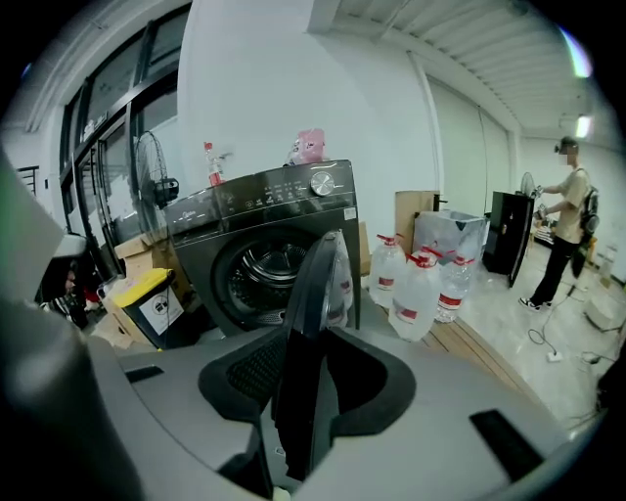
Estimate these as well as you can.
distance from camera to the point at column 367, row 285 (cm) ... 122.4
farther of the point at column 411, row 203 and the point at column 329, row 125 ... point at column 411, row 203
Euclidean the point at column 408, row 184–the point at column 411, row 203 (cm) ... 18.0
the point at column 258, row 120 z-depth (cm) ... 83.1
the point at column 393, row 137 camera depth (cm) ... 100.4
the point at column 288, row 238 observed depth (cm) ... 43.3
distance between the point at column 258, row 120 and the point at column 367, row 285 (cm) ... 157.0
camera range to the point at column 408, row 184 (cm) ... 117.9
